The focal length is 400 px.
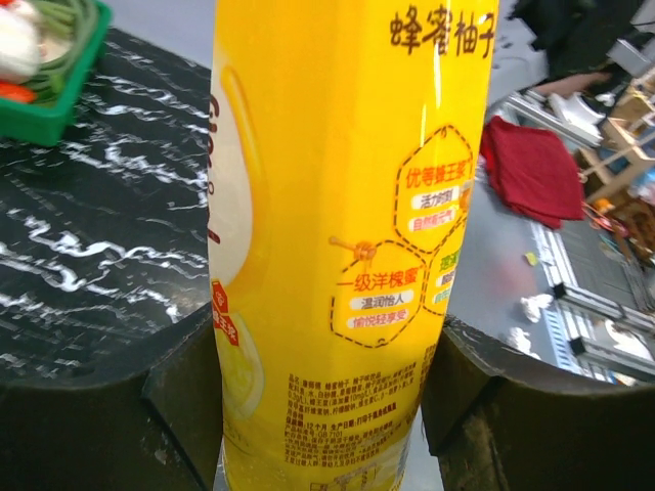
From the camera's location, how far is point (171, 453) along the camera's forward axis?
86 millimetres

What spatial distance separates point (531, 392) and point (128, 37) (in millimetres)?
754

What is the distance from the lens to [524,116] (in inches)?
46.19

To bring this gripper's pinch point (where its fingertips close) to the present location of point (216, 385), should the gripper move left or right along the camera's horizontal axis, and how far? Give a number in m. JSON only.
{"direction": "left", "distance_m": 0.031}

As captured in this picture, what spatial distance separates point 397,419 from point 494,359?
1.18 inches

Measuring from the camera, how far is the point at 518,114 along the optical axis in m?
1.160

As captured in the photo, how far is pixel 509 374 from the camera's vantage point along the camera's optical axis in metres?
0.075

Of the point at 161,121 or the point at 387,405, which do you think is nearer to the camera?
the point at 387,405

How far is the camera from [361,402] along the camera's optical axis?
0.292 feet

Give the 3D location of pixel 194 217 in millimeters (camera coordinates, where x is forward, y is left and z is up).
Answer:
(496, 167, 40)

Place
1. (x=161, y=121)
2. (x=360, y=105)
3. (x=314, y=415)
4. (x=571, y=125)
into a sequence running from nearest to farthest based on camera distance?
(x=360, y=105)
(x=314, y=415)
(x=161, y=121)
(x=571, y=125)

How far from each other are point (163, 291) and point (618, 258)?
128.44 inches

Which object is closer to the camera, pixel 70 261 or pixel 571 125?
pixel 70 261

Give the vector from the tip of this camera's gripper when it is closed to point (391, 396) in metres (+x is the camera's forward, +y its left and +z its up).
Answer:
(-0.056, -0.016, -0.015)

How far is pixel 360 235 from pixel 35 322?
1.326ft

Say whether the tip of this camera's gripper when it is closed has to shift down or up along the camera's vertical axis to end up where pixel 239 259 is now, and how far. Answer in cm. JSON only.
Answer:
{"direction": "up", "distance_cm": 1.7}

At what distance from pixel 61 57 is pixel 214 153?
1.772 ft

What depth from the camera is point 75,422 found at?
53 millimetres

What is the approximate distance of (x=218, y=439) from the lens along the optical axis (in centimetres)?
12.0

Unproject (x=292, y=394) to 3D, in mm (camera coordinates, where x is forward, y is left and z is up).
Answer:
(87, 8, -32)

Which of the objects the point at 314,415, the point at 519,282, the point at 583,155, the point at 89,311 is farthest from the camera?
the point at 583,155

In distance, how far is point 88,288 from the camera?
396 mm

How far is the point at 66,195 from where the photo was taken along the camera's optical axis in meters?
0.439

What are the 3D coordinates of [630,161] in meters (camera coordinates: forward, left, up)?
(2.863, -2.192, 0.640)

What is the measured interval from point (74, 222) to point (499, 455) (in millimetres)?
474

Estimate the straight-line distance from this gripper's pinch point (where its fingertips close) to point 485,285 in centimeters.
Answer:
58.0

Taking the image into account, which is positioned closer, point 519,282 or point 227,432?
point 227,432
